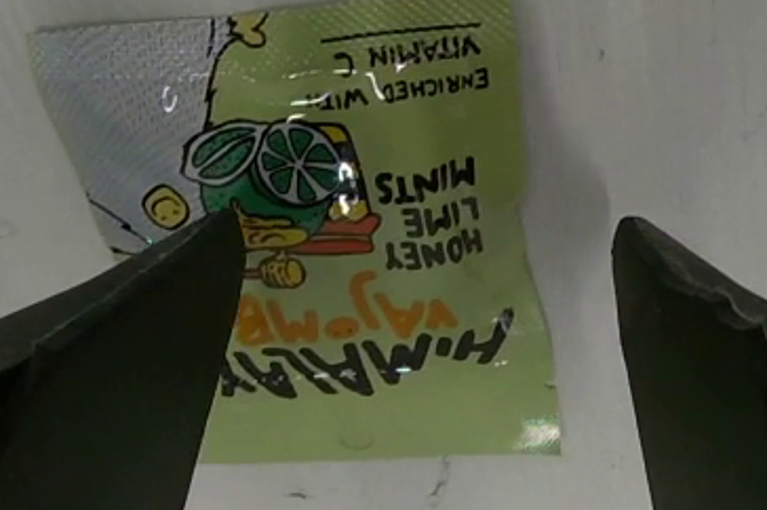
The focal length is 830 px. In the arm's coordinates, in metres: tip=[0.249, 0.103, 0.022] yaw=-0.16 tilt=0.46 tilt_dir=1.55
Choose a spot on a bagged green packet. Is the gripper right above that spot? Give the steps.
Bagged green packet: at (359, 131)
Spot straight below the gripper: (427, 217)
Gap right in the image ≈ -0.013 m
Gap up in the image ≈ 0.016 m
Image right, in the arm's axes = (cos(yaw), sin(yaw)) = (cos(-0.16), sin(-0.16)) = (0.987, -0.159)
Image up, in the arm's axes = (-sin(yaw), cos(yaw)) = (0.159, 0.987)
Move = gap right × image right + gap up × image up = -0.013 × (0.987, -0.159) + 0.016 × (0.159, 0.987) = (-0.010, 0.018) m
Goal = tip + move = (0.249, 0.103) + (-0.010, 0.018) = (0.239, 0.121) m
Distance to move = √((-0.010)² + 0.018²) = 0.021 m
Lined up (within 0.02 m)? 0.021 ≥ 0.02, so no
